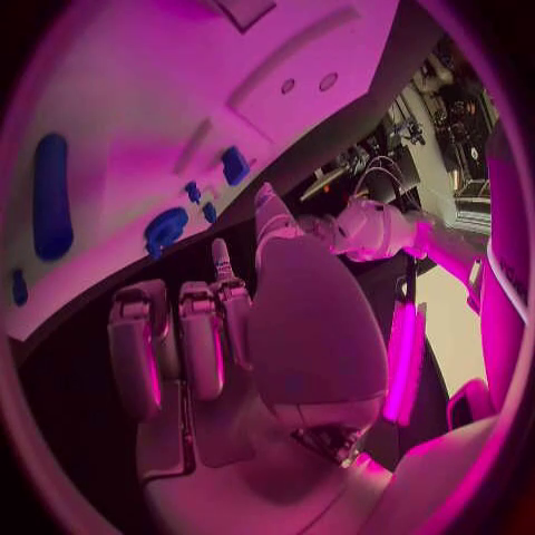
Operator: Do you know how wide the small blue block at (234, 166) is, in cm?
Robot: Roughly 2.1 centimetres.
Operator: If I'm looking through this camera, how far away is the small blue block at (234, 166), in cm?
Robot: Depth: 12.5 centimetres.
